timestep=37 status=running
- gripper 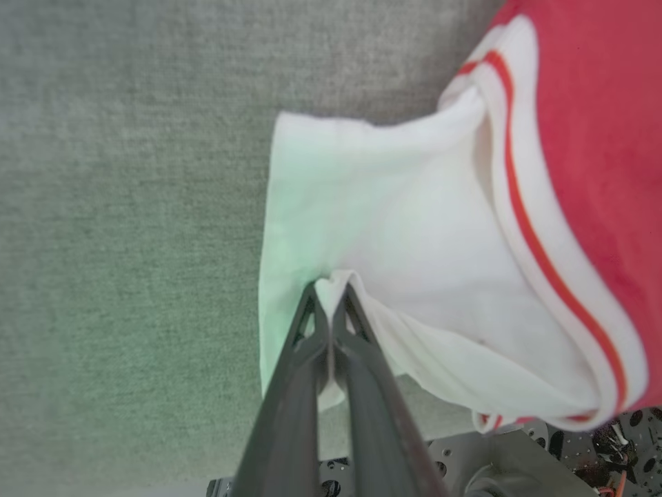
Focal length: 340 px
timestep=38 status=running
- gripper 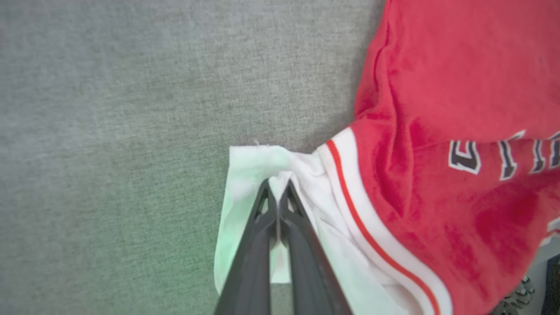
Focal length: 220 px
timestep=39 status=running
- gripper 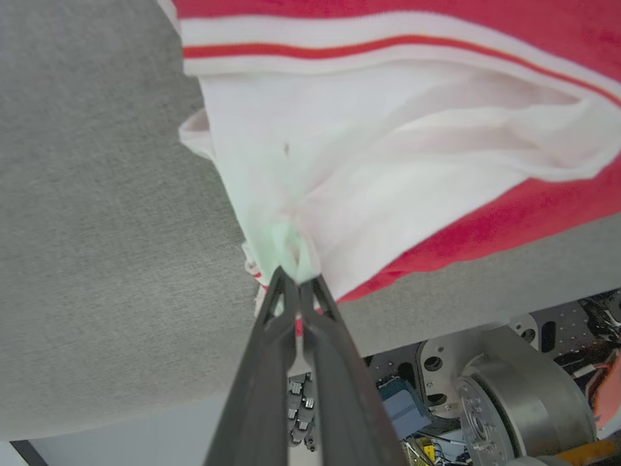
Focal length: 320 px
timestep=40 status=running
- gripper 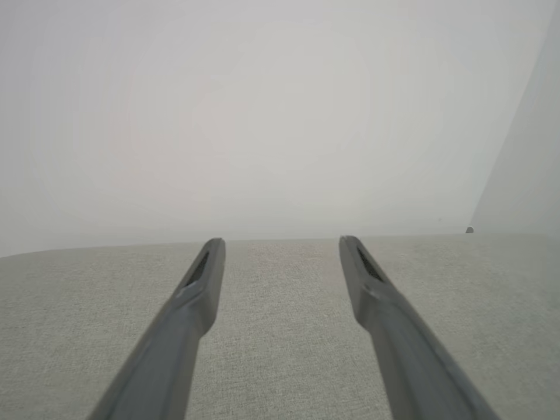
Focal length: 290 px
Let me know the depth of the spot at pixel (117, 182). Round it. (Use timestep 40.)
51 centimeters

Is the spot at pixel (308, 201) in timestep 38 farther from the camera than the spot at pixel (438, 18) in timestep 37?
yes

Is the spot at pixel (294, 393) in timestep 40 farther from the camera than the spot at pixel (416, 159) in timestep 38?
yes

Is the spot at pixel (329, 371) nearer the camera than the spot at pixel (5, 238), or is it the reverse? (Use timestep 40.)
the spot at pixel (329, 371)

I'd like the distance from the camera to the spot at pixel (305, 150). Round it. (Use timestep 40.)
56 centimeters

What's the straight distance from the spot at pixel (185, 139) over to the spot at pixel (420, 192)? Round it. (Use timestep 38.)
12 centimeters

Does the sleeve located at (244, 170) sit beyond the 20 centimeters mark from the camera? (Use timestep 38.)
no

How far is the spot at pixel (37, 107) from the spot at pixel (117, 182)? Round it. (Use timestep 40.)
16 centimeters

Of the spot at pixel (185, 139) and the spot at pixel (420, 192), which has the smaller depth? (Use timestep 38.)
the spot at pixel (185, 139)

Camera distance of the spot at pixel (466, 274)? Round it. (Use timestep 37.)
10 centimeters

